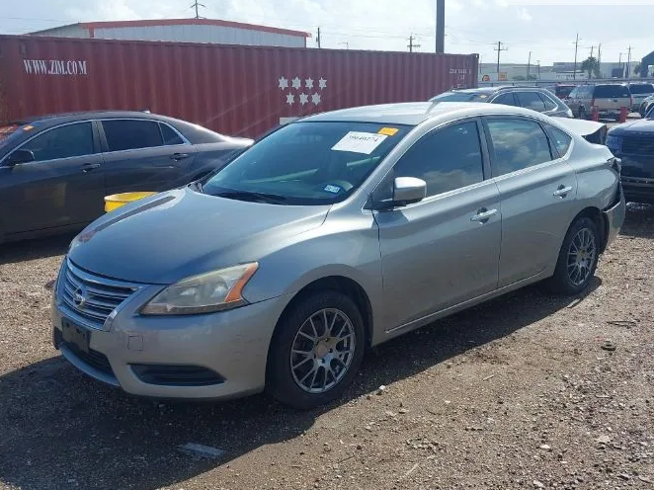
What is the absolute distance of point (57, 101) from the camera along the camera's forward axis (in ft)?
36.1

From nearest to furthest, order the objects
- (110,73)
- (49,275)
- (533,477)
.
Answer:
(533,477), (49,275), (110,73)

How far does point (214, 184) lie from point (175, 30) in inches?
1116

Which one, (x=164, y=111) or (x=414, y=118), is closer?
(x=414, y=118)

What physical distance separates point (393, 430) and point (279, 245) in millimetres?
1174

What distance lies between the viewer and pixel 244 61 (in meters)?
13.1

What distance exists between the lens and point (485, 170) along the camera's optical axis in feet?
16.5

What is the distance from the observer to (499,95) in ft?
41.0

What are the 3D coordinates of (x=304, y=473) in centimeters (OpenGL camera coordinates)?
(-11, -111, -337)

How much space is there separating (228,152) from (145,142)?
1.04 meters

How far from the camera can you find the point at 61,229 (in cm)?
778

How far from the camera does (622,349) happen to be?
15.9 feet

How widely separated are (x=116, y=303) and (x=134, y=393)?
47cm

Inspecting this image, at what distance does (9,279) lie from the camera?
6.75 meters

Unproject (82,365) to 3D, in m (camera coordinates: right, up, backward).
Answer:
(-1.33, -0.66, -3.80)

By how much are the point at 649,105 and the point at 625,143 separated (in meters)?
2.40

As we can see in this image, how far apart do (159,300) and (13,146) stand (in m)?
4.90

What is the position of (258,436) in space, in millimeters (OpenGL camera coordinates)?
(-367, -1022, -3721)

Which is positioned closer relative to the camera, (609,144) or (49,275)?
(49,275)

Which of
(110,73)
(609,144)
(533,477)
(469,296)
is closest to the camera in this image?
(533,477)

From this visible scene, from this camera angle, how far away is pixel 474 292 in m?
4.86

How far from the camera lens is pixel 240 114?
13197 mm

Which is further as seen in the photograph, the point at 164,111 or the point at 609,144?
the point at 164,111
